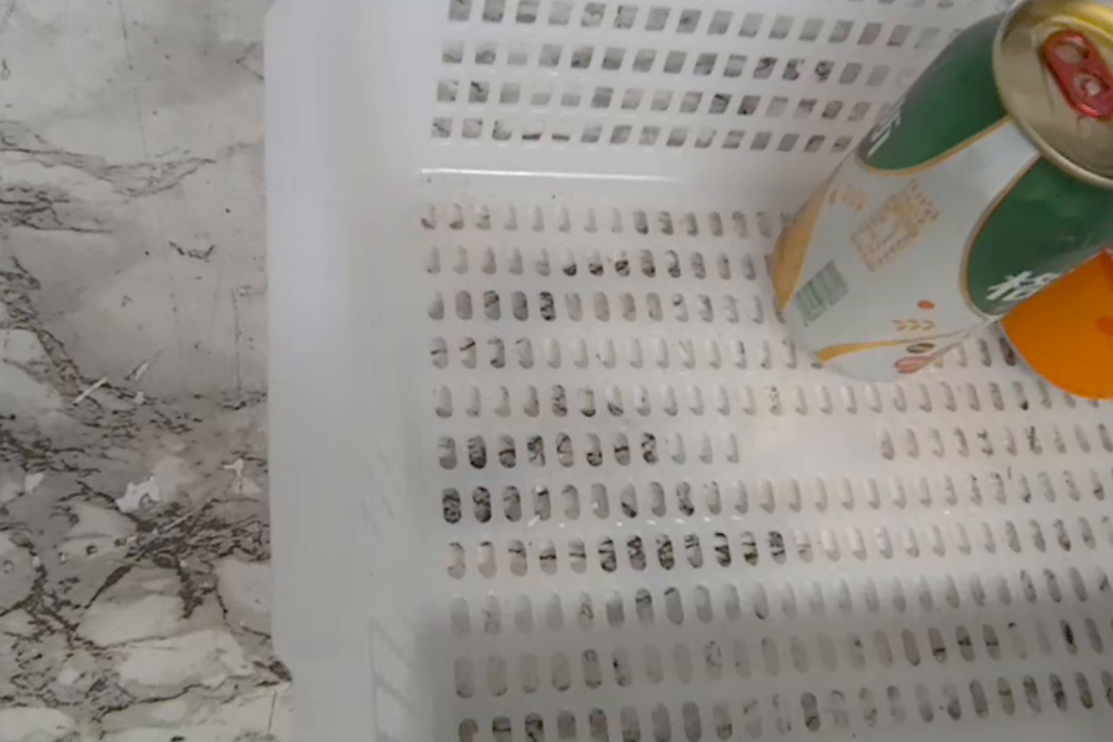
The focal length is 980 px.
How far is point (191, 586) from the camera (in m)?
0.28
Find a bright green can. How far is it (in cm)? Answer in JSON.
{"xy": [1008, 171], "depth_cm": 23.9}
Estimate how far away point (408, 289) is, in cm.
31.4
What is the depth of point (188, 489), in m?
0.29
